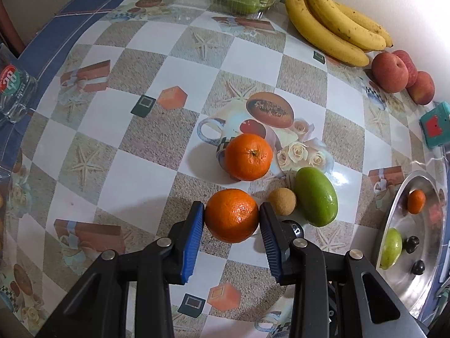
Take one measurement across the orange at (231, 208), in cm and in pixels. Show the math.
Real span ~ 3.5 cm
Edge pixels: (231, 188), (231, 243)
Span in the image = 243 - 188 = 55 px
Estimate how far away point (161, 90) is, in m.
0.18
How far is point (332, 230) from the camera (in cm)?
16.6
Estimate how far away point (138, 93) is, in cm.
18.0
